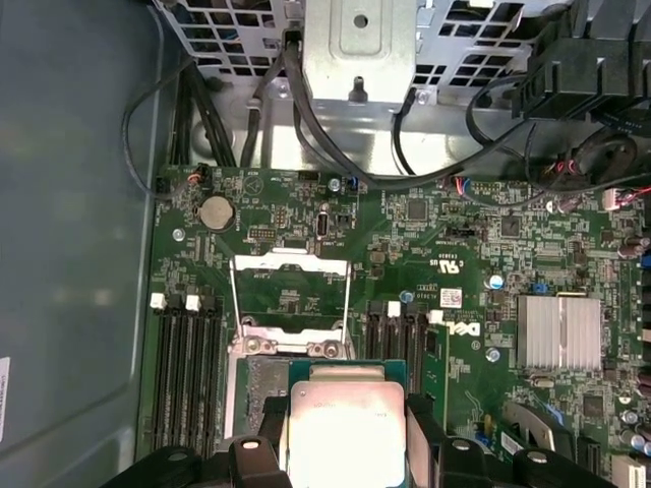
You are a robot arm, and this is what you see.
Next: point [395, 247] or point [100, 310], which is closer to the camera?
point [100, 310]

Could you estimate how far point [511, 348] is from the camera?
approximately 24.2 centimeters

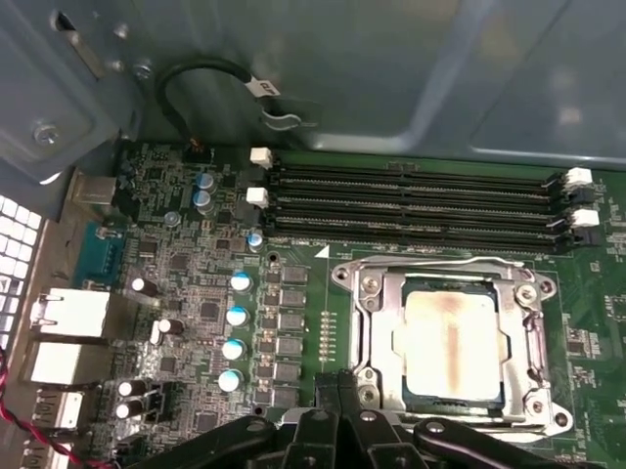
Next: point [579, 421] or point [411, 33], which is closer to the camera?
point [411, 33]

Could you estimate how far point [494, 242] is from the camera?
approximately 18.1 centimeters

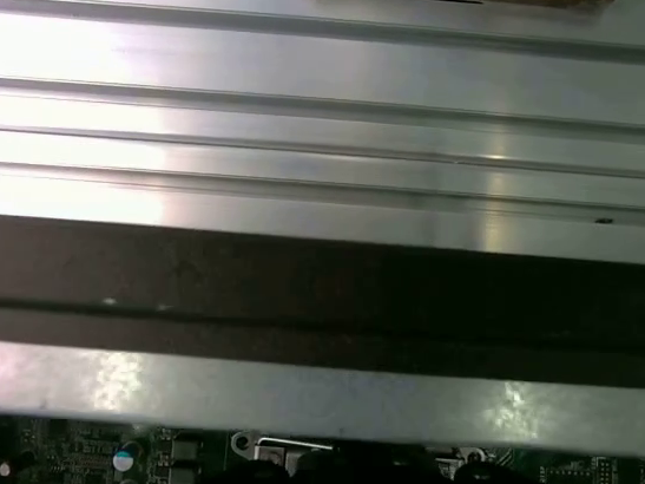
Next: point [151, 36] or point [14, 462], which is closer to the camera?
point [14, 462]

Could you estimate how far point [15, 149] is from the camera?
approximately 22.4 centimeters

